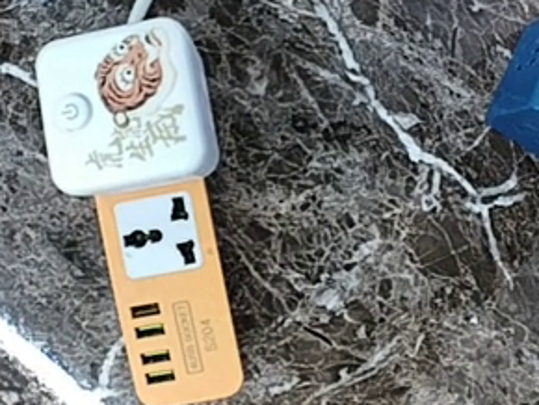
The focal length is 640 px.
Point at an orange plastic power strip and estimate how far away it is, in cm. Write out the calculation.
Position in the image: (158, 231)
Opposite edges: (118, 305), (224, 284)
Apparent span = sqrt((224 - 118)^2 + (305 - 284)^2) = 108 px
True span: about 4.8 cm
Distance from the camera = focal length * true span / apparent span = 640 * 4.8 / 108 = 28.4 cm
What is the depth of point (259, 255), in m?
0.304
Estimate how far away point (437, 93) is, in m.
0.314
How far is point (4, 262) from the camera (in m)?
0.300
